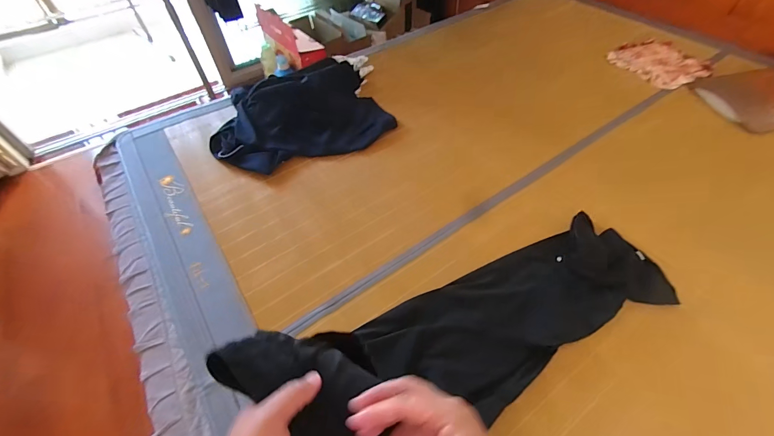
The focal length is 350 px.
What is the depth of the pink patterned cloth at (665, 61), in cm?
123.9
